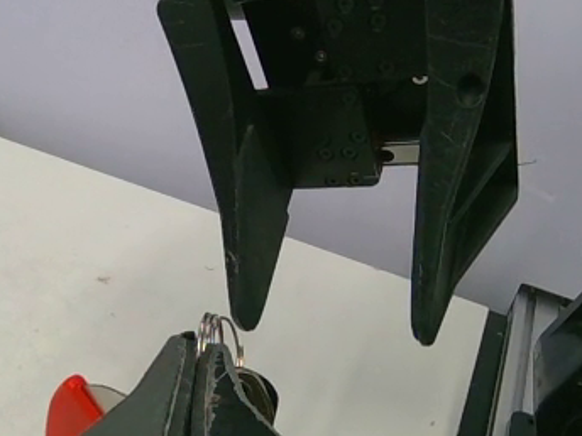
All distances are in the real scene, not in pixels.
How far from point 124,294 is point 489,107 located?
40.0 centimetres

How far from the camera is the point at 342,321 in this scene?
0.59 m

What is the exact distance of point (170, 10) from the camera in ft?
0.76

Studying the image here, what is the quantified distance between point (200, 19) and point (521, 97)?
465 millimetres

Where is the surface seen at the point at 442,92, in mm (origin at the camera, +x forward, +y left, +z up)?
(214, -46, 38)

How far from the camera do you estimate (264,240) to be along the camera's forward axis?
0.26m

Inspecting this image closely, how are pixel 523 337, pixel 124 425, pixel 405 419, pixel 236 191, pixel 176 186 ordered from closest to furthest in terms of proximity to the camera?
pixel 124 425
pixel 236 191
pixel 405 419
pixel 523 337
pixel 176 186

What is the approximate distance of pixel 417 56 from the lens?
23.5 cm

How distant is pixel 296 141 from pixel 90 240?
15.88 inches

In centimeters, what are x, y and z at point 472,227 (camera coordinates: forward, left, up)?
(24.5, -6.4, -0.4)

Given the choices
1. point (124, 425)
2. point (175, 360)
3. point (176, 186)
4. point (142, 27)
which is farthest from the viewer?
point (176, 186)

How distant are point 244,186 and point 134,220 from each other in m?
0.46

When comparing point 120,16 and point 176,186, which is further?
point 176,186

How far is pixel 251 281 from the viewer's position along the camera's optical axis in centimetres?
24.4

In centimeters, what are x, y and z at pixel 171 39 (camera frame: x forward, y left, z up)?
(23.7, 4.2, 6.3)

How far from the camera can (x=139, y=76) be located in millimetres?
754

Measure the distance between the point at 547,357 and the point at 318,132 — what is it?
8.27 inches

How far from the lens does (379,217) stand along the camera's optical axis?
722 millimetres

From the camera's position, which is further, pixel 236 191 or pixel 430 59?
pixel 236 191

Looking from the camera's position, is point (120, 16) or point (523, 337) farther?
point (120, 16)

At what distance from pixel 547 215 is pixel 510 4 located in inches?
19.30

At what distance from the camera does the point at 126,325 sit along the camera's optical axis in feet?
1.71

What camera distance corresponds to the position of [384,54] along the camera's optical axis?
0.24 m
